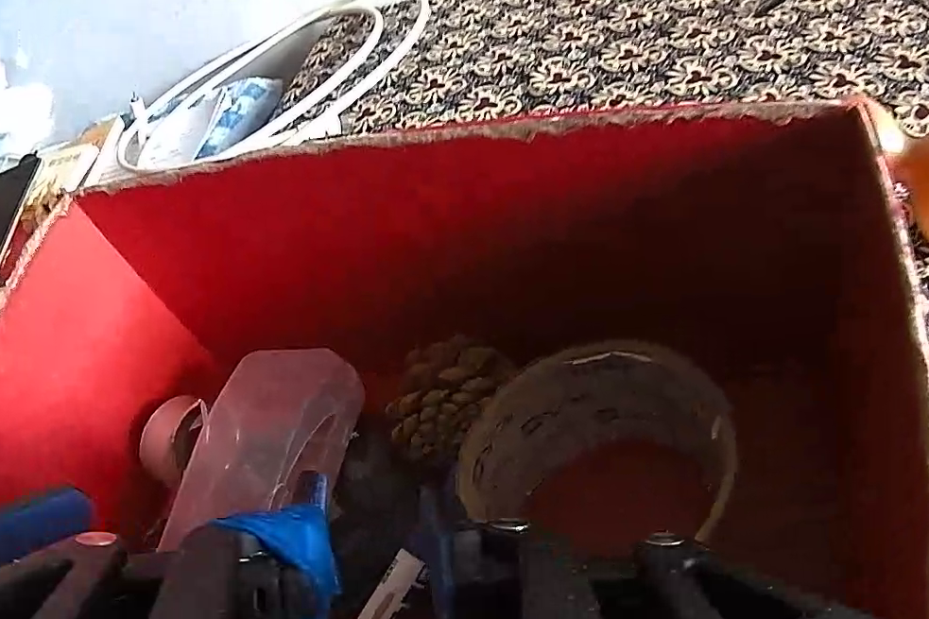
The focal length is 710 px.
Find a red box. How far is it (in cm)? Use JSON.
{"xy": [742, 236], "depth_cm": 18.8}
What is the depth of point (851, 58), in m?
0.320
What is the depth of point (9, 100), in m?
0.695
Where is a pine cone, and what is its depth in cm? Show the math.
Pixel: (453, 377)
Edges: (399, 452), (477, 342)
Apparent size = √((477 - 399)² + (452 - 342)²) = 135 px
Actual size ≈ 4.8 cm
Depth = focal length × actual size / apparent size = 710 × 4.8 / 135 = 25.2 cm
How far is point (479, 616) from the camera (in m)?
0.091
